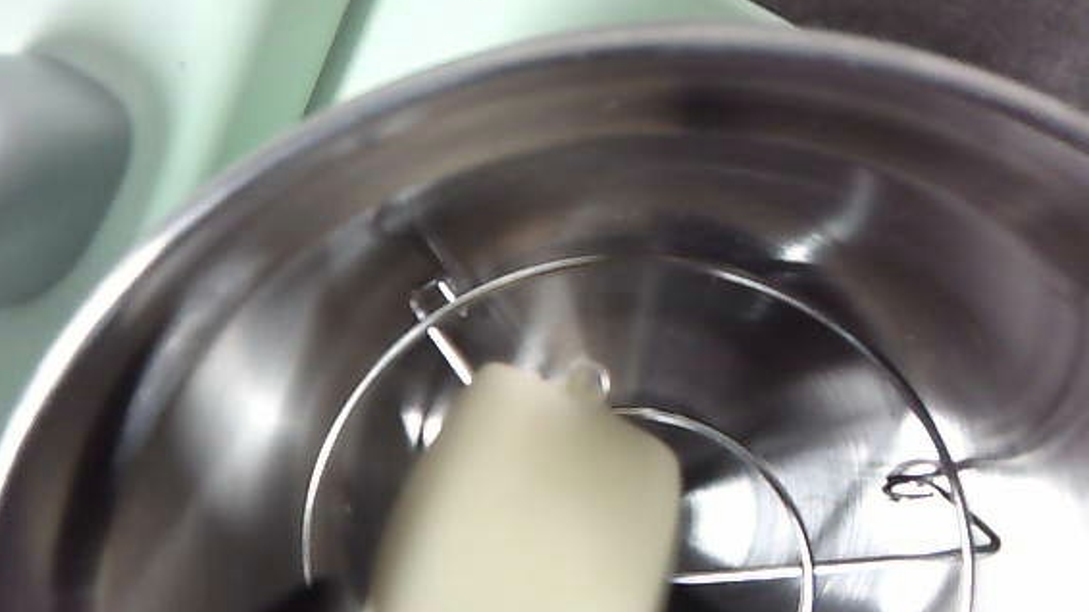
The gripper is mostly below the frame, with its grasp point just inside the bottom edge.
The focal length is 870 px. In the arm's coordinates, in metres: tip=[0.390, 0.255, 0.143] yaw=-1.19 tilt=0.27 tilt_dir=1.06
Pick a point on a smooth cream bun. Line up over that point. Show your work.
Smooth cream bun: pixel (512, 574)
Going straight down, the gripper lands at: (495, 606)
Gap right in the picture ≈ 0.005 m
Gap up in the picture ≈ 0.013 m
Picture right, in the arm's axes = (cos(yaw), sin(yaw)) = (cos(-1.19), sin(-1.19)) = (0.372, -0.928)
Picture up, in the arm's axes = (-sin(yaw), cos(yaw)) = (0.928, 0.372)
Move = gap right · picture right + gap up · picture up = 0.005 · (0.372, -0.928) + 0.013 · (0.928, 0.372) = (0.014, 0.000) m
Target = tip + move = (0.390, 0.255) + (0.014, 0.000) = (0.404, 0.255) m
Distance to move = √(0.014² + 0.000²) = 0.014 m
Lined up before the move (within 0.02 m)? 0.014 < 0.02, so yes
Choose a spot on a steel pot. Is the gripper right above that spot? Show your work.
Steel pot: pixel (147, 362)
Going straight down, the gripper lands at: (495, 606)
Gap right in the picture ≈ -0.038 m
Gap up in the picture ≈ 0.036 m
Picture right, in the arm's axes = (cos(yaw), sin(yaw)) = (cos(-1.19), sin(-1.19)) = (0.372, -0.928)
Picture up, in the arm's axes = (-sin(yaw), cos(yaw)) = (0.928, 0.372)
Move = gap right · picture right + gap up · picture up = -0.038 · (0.372, -0.928) + 0.036 · (0.928, 0.372) = (0.019, 0.049) m
Target = tip + move = (0.390, 0.255) + (0.019, 0.049) = (0.409, 0.304) m
Distance to move = √(0.019² + 0.049²) = 0.053 m
Lined up (within 0.02 m)? 0.053 ≥ 0.02, so no
